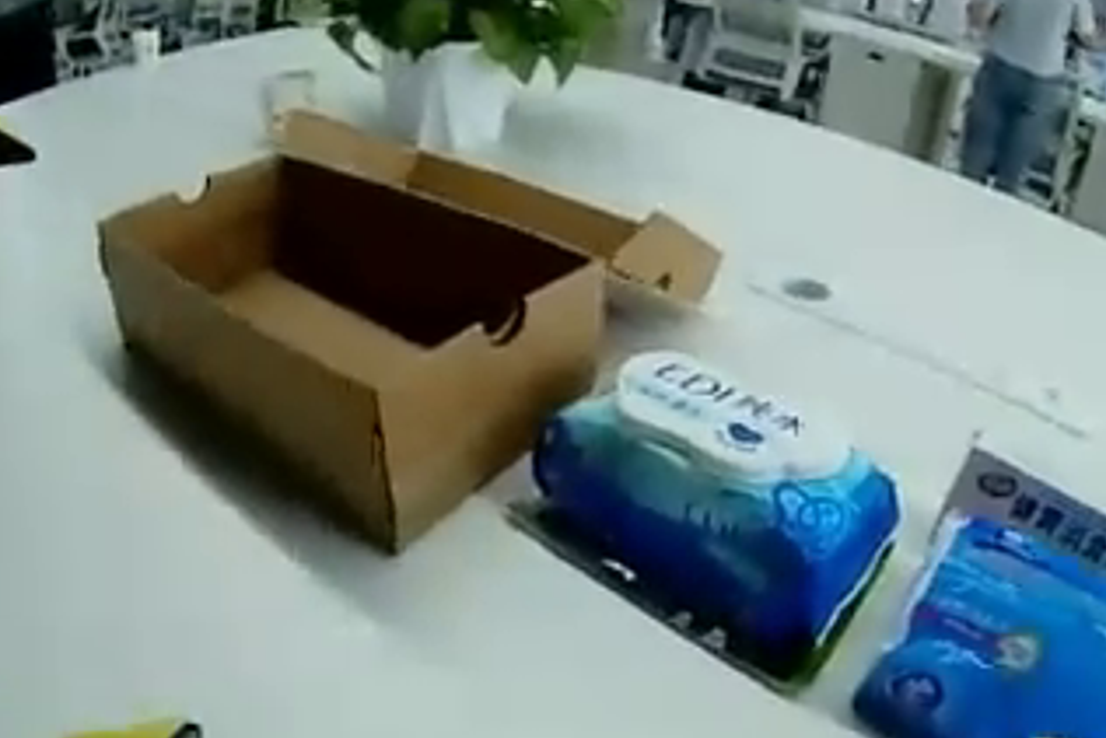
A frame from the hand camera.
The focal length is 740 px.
### Looking at the blue-and-white soft tissue pack near (x=719, y=487), how wide is it?
Options: 7.5 in | 14.6 in | 3.9 in | 28.5 in
3.9 in

### How far away does the blue-and-white soft tissue pack near (x=719, y=487) sit from the point where this was shot?
Options: 47.4 in | 11.1 in | 23.0 in | 5.4 in
11.1 in

### how long is the thing, the blue-and-white soft tissue pack near (x=719, y=487)
Options: 2.7 in | 5.5 in
5.5 in

